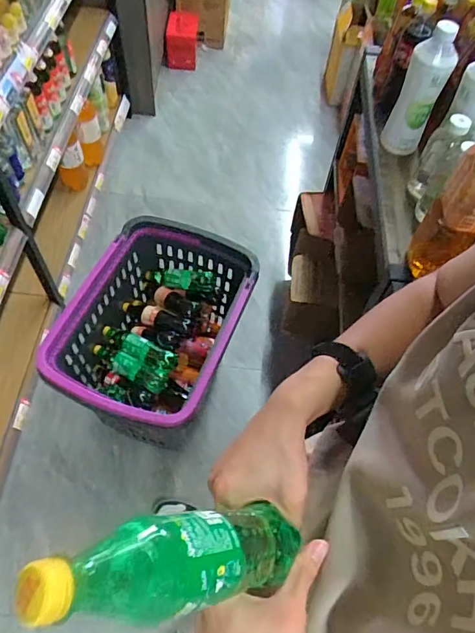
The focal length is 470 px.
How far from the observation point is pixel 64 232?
72.58 inches

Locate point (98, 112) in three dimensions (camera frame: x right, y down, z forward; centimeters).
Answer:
(-58.8, -85.8, 199.6)

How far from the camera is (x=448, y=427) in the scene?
314 mm

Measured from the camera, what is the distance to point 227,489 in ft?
1.37

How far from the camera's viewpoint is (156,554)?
28.3cm

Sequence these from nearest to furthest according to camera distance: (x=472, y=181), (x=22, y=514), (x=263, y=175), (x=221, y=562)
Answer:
(x=221, y=562), (x=472, y=181), (x=22, y=514), (x=263, y=175)

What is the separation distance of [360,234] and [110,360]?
2.663 feet

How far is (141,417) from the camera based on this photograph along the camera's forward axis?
1.12 m

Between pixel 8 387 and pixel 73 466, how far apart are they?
39.4 cm

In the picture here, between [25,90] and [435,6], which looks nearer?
[435,6]

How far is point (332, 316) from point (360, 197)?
0.48 metres

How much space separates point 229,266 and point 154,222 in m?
0.27

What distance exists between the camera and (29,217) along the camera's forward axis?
4.634 feet

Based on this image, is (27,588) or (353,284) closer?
(27,588)

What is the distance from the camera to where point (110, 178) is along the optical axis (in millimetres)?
2177

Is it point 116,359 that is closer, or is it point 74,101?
point 116,359

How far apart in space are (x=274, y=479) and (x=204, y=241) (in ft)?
3.69

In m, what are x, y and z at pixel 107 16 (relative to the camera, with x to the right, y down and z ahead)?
(-0.527, -1.213, 1.916)

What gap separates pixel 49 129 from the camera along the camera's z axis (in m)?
1.54

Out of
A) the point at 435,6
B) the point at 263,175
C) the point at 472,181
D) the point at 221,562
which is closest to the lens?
the point at 221,562

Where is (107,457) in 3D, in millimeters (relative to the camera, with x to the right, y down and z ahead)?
(-403, 438, 1473)

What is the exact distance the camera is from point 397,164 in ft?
3.42

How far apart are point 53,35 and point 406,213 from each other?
122.0 centimetres
